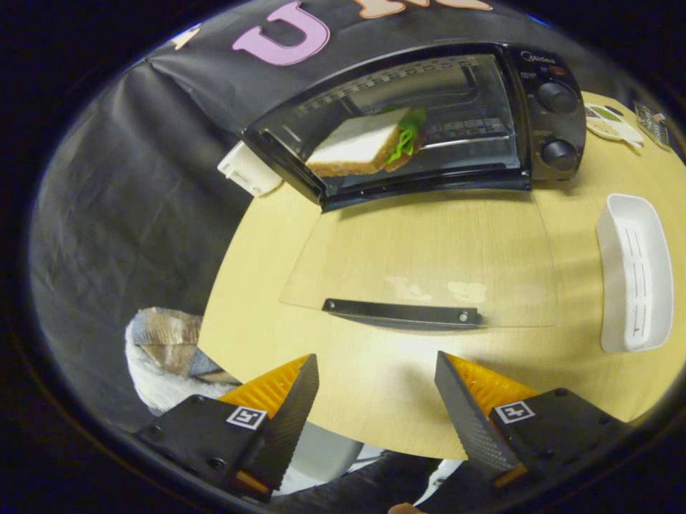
From the camera's viewpoint, is the dark handle at column 401, row 313 closer in than the point at column 221, row 119? Reply YES or NO. -> YES
Tell me the distance between the sandwich at column 366, row 144 and the white box at column 247, row 170. -> ~39.0 centimetres
Which one is closer to the lens, the white box at column 247, row 170 or the point at column 294, row 315, in this image? -> the point at column 294, row 315
The round wooden table at column 372, row 400 — depth? -> ~21.4 centimetres
